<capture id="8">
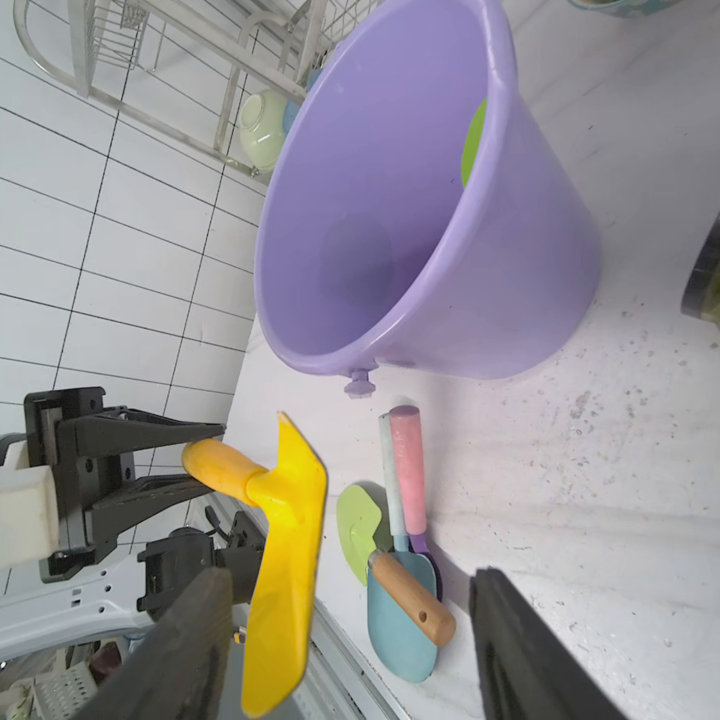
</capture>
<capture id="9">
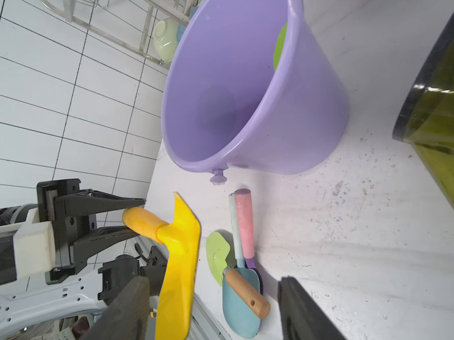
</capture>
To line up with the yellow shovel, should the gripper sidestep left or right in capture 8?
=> left
